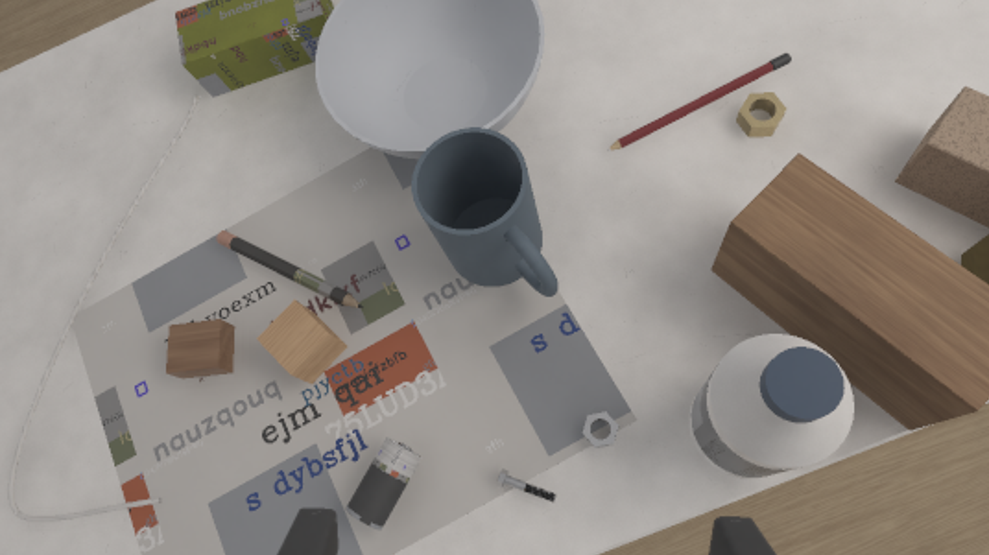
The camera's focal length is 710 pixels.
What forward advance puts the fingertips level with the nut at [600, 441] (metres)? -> 0.265 m
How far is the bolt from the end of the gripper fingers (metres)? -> 0.312 m
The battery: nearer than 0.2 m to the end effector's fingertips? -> no
